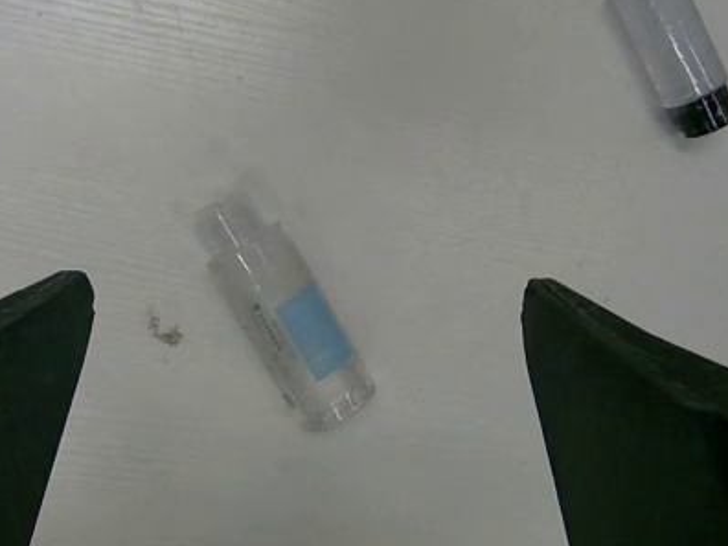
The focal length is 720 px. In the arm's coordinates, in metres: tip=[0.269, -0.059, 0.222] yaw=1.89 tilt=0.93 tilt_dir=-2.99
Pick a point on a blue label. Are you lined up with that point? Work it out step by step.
Blue label: pixel (306, 315)
Going straight down, the gripper lands at: (226, 257)
Offset right in the picture ≈ 0.035 m
Offset up in the picture ≈ -0.026 m
Picture right, in the arm's axes = (cos(yaw), sin(yaw)) = (cos(1.89), sin(1.89)) = (-0.314, 0.949)
Picture up, in the arm's axes = (-sin(yaw), cos(yaw)) = (-0.949, -0.314)
Move = offset right × picture right + offset up × picture up = 0.035 × (-0.314, 0.949) + (-0.026) × (-0.949, -0.314) = (0.014, 0.041) m
Goal = tip + move = (0.269, -0.059) + (0.014, 0.041) = (0.283, -0.018) m
Length of the move = √(0.014² + 0.041²) = 0.043 m
Lined up (within 0.02 m)? 0.043 ≥ 0.02, so no
